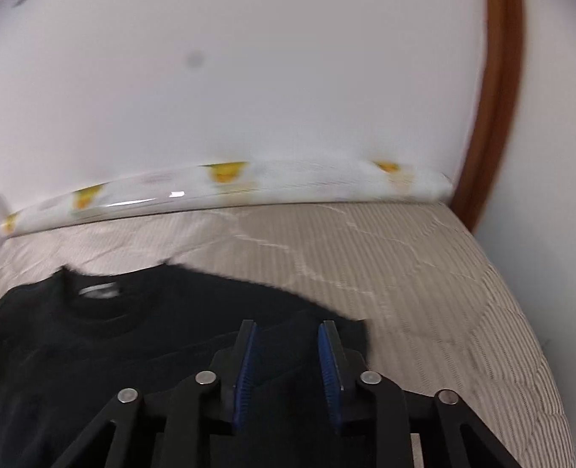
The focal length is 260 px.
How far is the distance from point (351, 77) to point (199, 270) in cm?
34.6

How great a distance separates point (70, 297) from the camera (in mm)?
226

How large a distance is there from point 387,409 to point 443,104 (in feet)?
1.622

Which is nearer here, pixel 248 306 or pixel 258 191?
pixel 248 306

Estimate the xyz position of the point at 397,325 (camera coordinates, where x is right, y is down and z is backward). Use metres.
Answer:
(0.102, 0.083, -0.217)

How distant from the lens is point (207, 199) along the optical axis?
0.374m

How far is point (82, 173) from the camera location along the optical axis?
0.356 metres

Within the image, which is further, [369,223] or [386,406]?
[369,223]

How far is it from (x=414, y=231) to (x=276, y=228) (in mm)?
190

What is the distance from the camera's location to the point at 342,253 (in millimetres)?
299

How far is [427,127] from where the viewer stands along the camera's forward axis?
40.1 centimetres

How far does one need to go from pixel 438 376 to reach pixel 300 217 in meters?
0.261

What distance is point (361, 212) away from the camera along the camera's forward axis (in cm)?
37.4

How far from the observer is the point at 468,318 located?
0.715 feet

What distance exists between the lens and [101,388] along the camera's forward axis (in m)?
0.154

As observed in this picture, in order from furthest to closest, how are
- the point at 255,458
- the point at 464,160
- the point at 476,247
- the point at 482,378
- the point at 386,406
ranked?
the point at 464,160
the point at 476,247
the point at 482,378
the point at 255,458
the point at 386,406

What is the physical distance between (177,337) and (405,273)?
24.4cm

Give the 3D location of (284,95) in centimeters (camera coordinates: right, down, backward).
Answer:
(-0.5, -20.8, -35.2)

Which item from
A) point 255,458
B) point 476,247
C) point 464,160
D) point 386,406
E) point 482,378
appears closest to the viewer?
point 386,406

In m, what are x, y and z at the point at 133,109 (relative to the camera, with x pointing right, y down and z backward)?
(-0.234, -0.198, -0.318)

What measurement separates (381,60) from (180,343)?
452mm

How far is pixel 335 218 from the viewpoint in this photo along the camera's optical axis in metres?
0.358

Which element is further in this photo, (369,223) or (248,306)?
(369,223)
